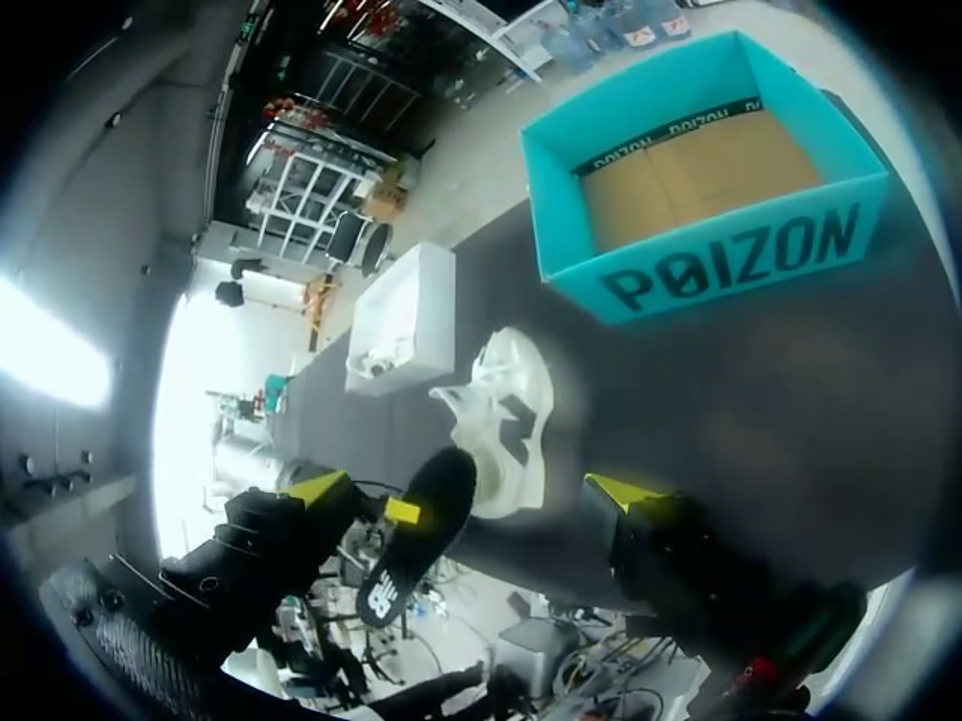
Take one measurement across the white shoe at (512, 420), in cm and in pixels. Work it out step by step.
Real size ≈ 15.2 cm
Edge pixels: (454, 441), (554, 406)
Size in pixels = √((554 − 454)² + (441 − 406)²) = 106 px
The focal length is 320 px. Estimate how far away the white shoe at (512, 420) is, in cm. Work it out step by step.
Depth = focal length × real size ÷ size in pixels = 320 × 15.2 ÷ 106 = 45.9 cm
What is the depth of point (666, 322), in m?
0.340
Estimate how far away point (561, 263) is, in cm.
33.9
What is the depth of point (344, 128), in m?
2.582
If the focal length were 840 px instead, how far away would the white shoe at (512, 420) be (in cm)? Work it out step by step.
Depth = focal length × real size ÷ size in pixels = 840 × 15.2 ÷ 106 = 120.5 cm
